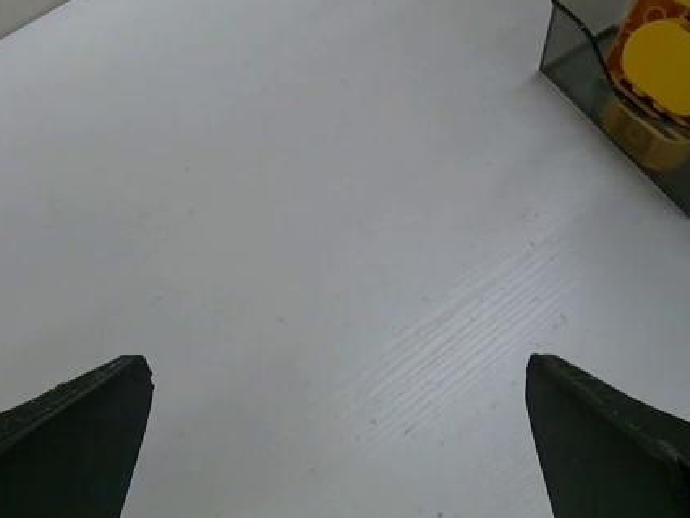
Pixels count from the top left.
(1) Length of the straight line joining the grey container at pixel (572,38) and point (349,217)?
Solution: 18.1 cm
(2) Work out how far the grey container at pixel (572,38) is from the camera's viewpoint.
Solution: 40.5 cm
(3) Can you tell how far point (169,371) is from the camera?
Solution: 38.2 cm
